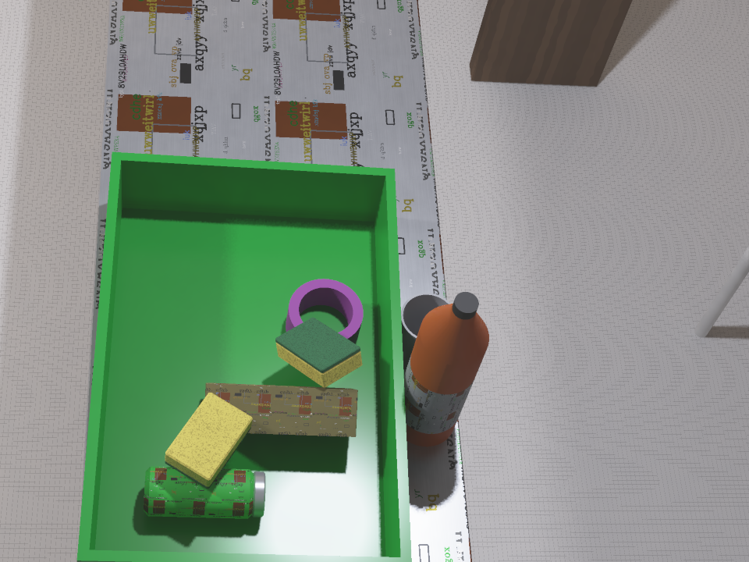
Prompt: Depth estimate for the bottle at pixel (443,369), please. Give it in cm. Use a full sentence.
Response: The bottle at pixel (443,369) lies at roughly 178 centimeters from the camera.

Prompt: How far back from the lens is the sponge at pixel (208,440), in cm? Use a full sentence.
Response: The range from the camera to the sponge at pixel (208,440) is 180 centimeters.

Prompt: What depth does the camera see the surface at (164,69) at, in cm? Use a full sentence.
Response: The depth of the surface at (164,69) is 225 centimeters.

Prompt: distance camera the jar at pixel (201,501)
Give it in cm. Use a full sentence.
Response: The jar at pixel (201,501) is at a depth of 182 centimeters.

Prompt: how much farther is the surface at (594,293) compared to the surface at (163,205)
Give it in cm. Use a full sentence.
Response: Relative to the surface at (163,205), the surface at (594,293) is further back by 96 centimeters.

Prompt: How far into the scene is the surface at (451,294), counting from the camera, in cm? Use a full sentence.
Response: Seen from the camera, the surface at (451,294) lies at a depth of 301 centimeters.

